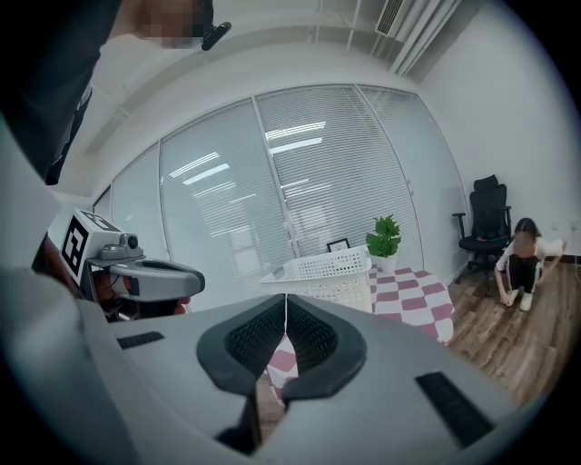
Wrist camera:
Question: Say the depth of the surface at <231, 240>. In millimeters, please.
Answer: 1003 mm

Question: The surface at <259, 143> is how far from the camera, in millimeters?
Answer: 1017 mm

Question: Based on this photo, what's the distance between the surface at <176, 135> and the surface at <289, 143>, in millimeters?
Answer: 1229 mm

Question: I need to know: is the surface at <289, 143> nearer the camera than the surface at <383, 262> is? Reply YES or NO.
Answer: NO

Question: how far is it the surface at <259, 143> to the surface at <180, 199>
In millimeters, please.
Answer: 847 mm

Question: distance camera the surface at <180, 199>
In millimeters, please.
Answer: 1010 mm

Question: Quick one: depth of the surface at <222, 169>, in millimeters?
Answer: 1015 mm

